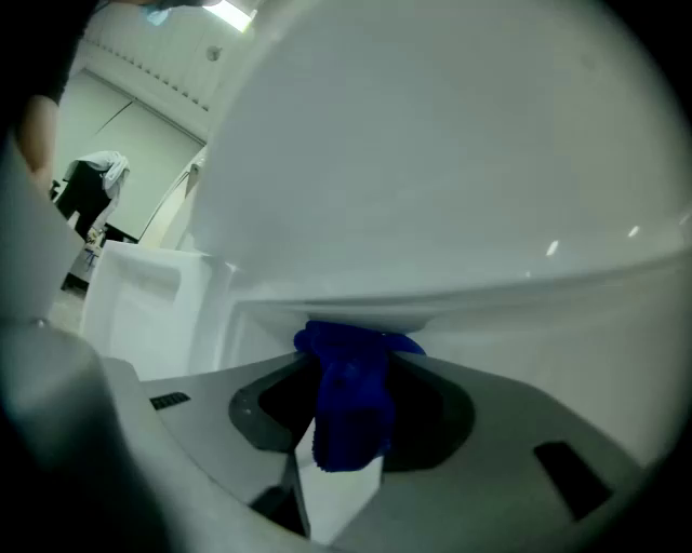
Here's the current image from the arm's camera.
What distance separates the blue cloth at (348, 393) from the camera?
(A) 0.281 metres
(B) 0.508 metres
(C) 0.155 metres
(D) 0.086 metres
(D) 0.086 metres
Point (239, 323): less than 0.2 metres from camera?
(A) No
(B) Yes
(B) Yes
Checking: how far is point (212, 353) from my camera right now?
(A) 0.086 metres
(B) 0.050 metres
(A) 0.086 metres
